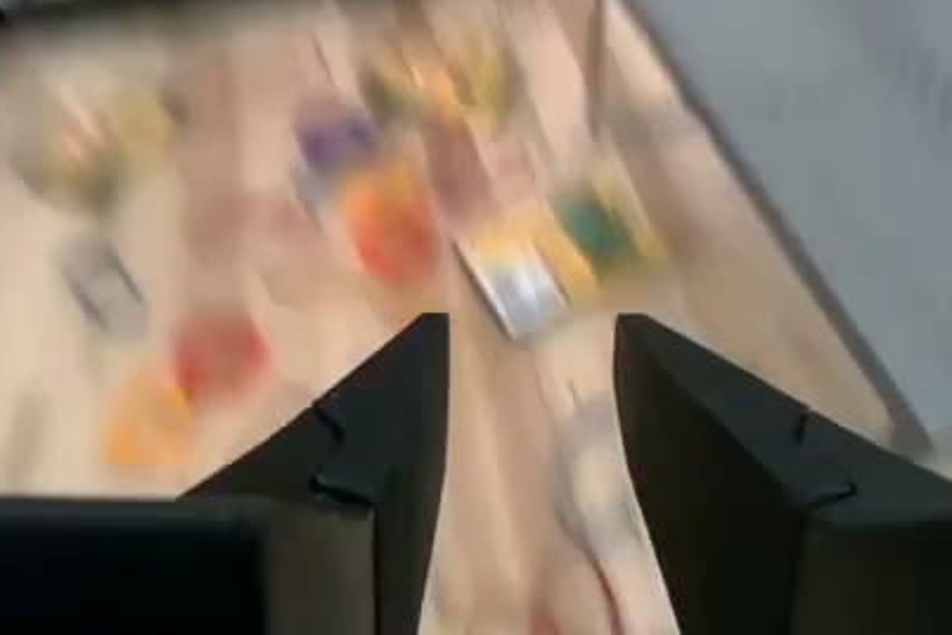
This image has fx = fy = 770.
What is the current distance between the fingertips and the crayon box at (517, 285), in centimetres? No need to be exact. ~35cm
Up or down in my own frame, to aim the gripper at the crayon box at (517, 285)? down
